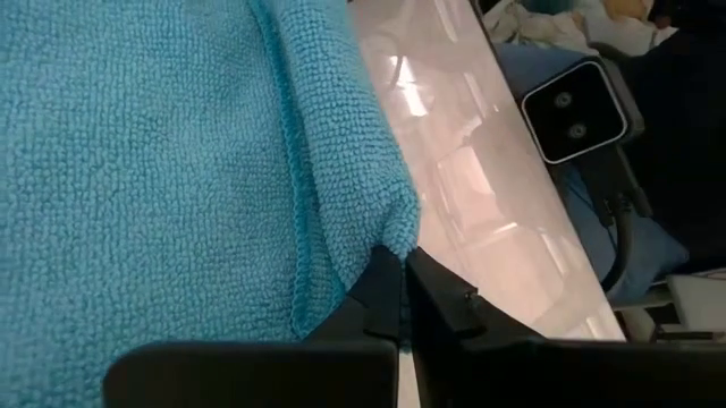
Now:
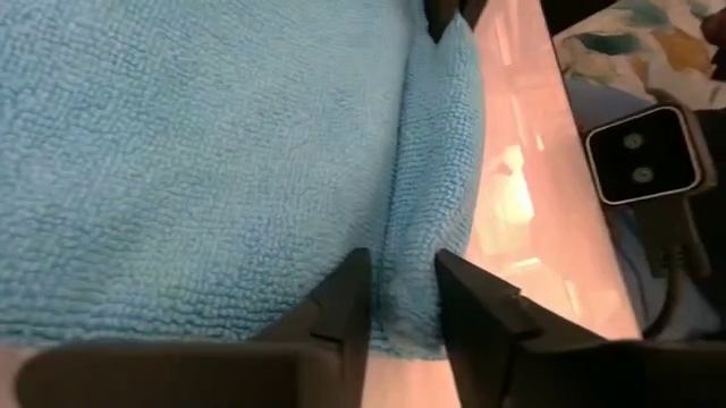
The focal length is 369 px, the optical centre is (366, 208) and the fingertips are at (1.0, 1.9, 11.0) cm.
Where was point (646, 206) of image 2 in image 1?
[585, 159]
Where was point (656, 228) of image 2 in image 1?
[598, 179]
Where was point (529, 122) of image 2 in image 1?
[468, 96]
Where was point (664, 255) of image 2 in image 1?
[608, 204]
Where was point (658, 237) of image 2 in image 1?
[601, 188]
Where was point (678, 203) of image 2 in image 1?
[615, 153]
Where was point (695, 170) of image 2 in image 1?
[622, 119]
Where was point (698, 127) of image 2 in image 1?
[620, 78]
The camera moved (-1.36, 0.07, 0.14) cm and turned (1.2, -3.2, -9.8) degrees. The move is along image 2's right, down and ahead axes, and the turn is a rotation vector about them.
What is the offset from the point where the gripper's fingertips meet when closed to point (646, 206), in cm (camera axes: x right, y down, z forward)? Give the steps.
Same point in image 1: (585, 159)
Lens distortion: small
Corrected for the turn = (585, 159) rotated by (-1.2, 3.2, 9.8) degrees = (618, 206)
Disparity in x = 618 - 646 = -28 px
Pixels from centre = 618 - 366 = 252 px
Depth = (focal length * move right - pixels from centre * move ahead) / disparity = (369 * (-1.36) - 252 * 0.14) / (-28) = (-501.84 - 35.28) / (-28) = -537.12 / (-28) = 19.2 cm
Right of the camera: about 14.8 cm
Down from the camera: about -0.1 cm
From the fingertips = (right, down, depth) - fingertips = (14.8, -0.1, 19.2) - (1.0, 1.9, 11.0) = (13.8, -2.0, 8.2) cm
Would the fingertips close on that exact spot? no
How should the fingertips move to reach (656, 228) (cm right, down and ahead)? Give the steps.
Same point in image 1: (598, 179)
Lens distortion: small
Corrected for the turn = (598, 179) rotated by (-1.2, 3.2, 9.8) degrees = (629, 229)
Disparity in x = 629 - 656 = -27 px
Pixels from centre = 629 - 366 = 263 px
Depth = (focal length * move right - pixels from centre * move ahead) / disparity = (369 * (-1.36) - 263 * 0.14) / (-27) = (-501.84 - 36.82) / (-27) = -538.66 / (-27) = 20.0 cm
Right of the camera: about 16.0 cm
Down from the camera: about 1.1 cm
From the fingertips = (right, down, depth) - fingertips = (16.0, 1.1, 20.0) - (1.0, 1.9, 11.0) = (15.0, -0.8, 9.0) cm
Would the fingertips close on that exact spot? no
